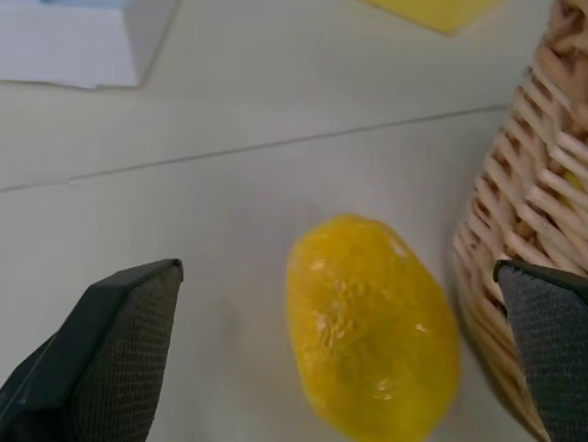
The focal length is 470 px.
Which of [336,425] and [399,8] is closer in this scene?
[336,425]

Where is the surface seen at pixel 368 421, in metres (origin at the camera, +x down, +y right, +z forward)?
(0.053, 0.020, 0.122)

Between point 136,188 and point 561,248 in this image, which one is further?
point 136,188

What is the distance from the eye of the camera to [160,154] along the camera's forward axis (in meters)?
0.223

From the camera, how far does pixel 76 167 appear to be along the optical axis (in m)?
0.214

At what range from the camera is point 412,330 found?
0.126m

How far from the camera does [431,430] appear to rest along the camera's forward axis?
127mm

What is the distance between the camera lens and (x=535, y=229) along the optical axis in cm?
13.2

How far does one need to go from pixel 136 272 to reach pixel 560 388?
7.8 centimetres

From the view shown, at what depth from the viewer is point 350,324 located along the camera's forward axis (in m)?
0.126

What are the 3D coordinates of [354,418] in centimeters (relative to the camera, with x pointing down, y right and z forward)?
(5.3, 1.6, 12.3)

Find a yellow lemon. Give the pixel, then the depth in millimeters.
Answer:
(374, 350), 124 millimeters

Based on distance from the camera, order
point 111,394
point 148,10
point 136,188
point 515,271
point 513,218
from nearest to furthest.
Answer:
1. point 111,394
2. point 515,271
3. point 513,218
4. point 136,188
5. point 148,10

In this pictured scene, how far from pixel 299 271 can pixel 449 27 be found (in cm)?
26.2

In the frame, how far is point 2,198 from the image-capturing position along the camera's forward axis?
19.8cm

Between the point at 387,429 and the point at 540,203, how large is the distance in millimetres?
74

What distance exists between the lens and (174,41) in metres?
0.299
